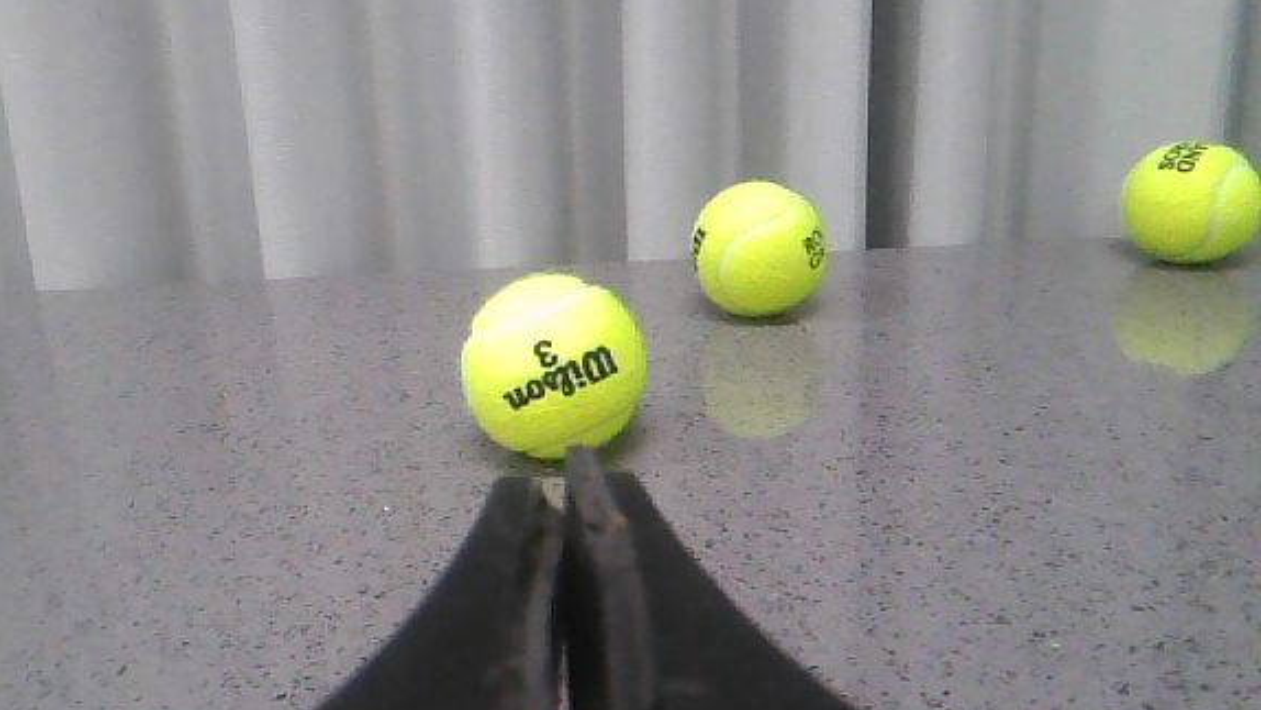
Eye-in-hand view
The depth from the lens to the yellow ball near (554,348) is 37.2 cm.
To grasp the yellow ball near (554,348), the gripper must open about 6.5 cm.
